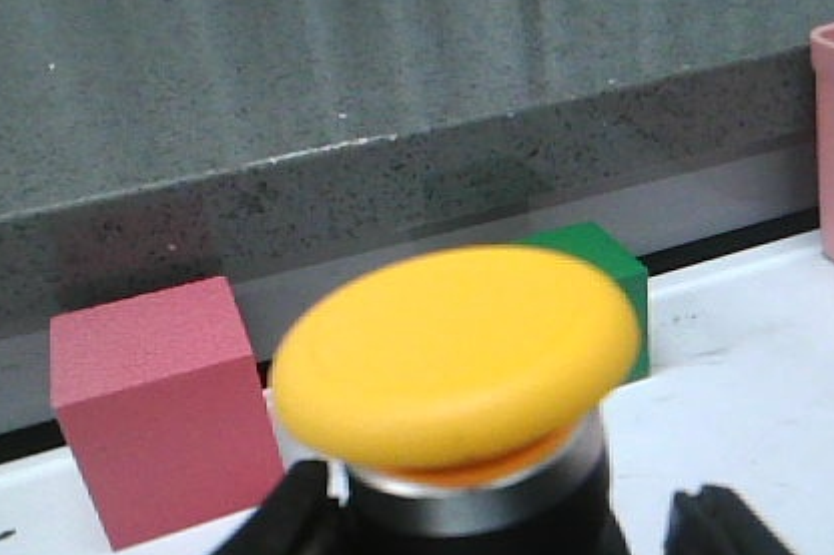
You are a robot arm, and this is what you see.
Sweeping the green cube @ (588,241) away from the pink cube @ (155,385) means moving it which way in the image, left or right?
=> right
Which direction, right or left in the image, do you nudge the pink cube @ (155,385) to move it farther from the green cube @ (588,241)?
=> left
